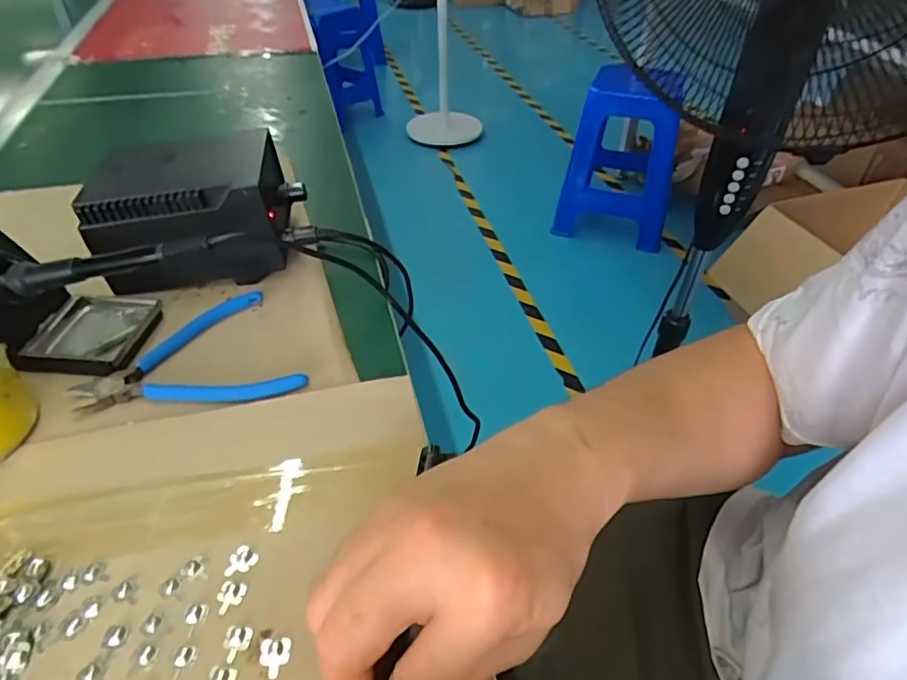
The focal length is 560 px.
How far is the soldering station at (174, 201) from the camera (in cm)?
47.0
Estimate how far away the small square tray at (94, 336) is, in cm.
40.7
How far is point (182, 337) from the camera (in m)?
0.398
